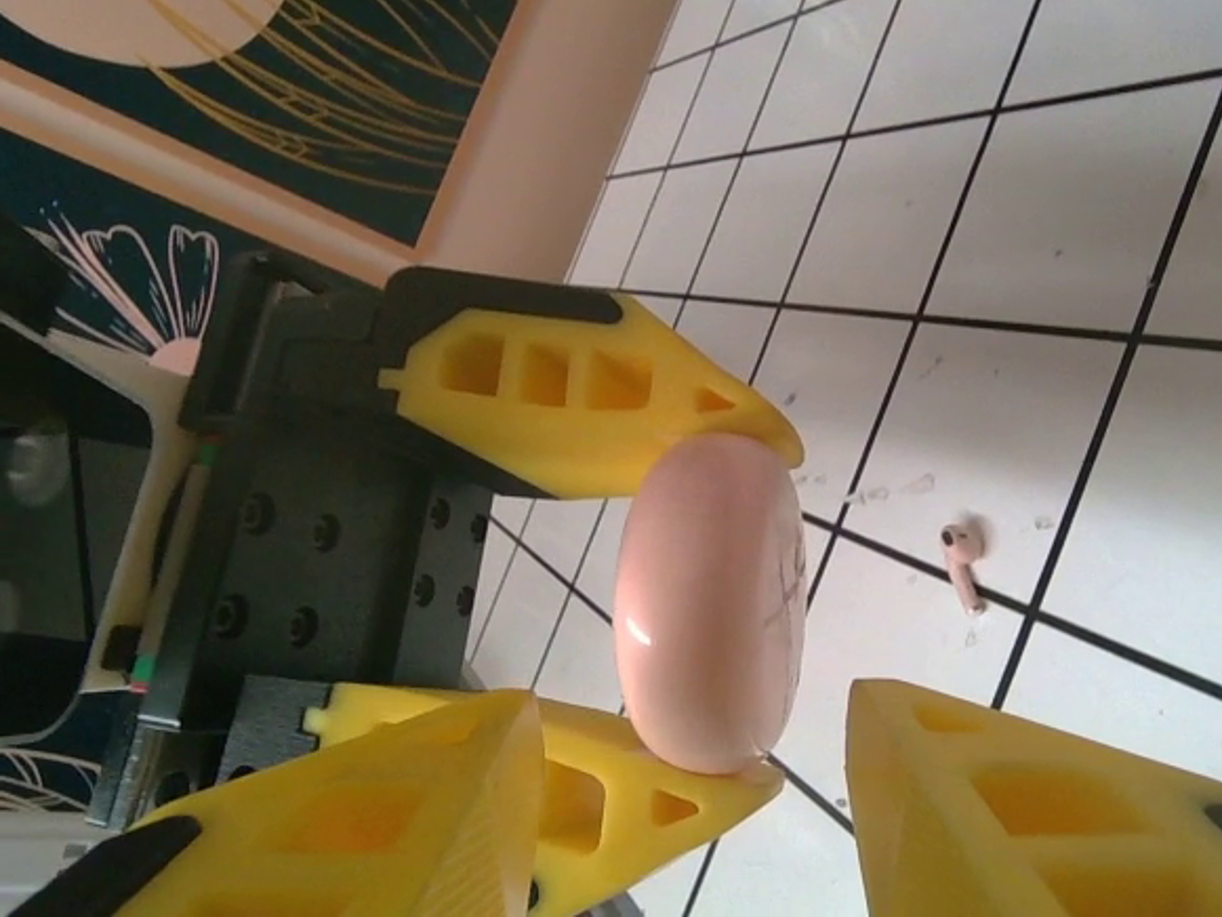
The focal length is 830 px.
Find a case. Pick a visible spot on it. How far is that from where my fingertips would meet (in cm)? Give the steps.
Where the fingertips would meet: pixel (690, 727), depth ~ 9.3 cm
Case: pixel (711, 602), depth ~ 10.5 cm
Forward = object depth - fingertip depth = 10.5 - 9.3 = 1.2 cm
Right of the fingertips ~ 0.3 cm
Down from the fingertips ~ -1.1 cm
Straight-line distance = sqrt(forward**2 + right**2 + down**2) = sqrt(1.2**2 + 0.3**2 + (-1.1)**2) = 1.7 cm
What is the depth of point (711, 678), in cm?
10.5
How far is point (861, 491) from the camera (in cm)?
36.1
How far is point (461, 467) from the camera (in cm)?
15.7
